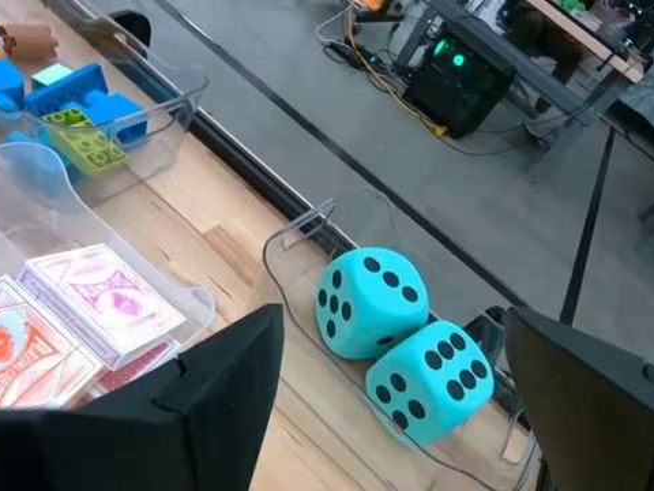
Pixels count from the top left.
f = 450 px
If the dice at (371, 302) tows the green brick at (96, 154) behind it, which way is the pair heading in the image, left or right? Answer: right
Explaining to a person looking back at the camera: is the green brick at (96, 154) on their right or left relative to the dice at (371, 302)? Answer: right
